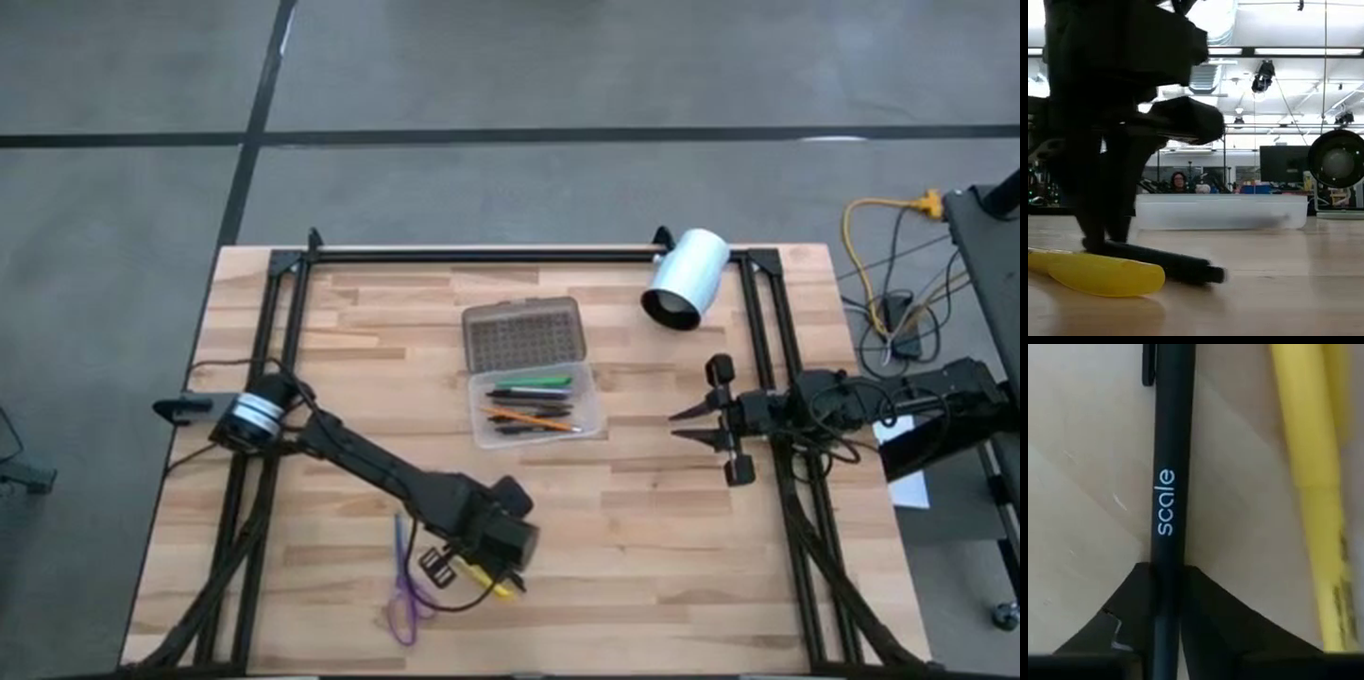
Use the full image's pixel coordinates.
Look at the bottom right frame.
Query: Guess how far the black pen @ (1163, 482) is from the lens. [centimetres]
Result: ~10cm.
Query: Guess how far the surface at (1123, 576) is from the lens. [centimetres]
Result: ~11cm.
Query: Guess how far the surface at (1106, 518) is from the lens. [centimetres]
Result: ~10cm.
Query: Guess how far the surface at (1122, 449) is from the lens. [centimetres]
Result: ~10cm.
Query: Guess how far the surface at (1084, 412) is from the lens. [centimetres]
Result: ~10cm.
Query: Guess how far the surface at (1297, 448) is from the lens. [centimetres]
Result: ~10cm.
